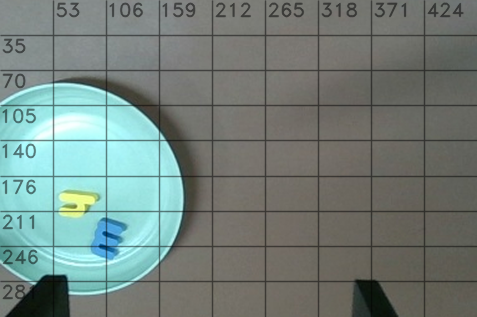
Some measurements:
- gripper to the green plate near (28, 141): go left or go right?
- Left
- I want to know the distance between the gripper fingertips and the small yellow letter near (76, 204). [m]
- 0.320 meters
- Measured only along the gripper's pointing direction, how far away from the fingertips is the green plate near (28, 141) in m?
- 0.276 meters
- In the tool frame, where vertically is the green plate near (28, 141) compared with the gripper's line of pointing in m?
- 0.020 meters up
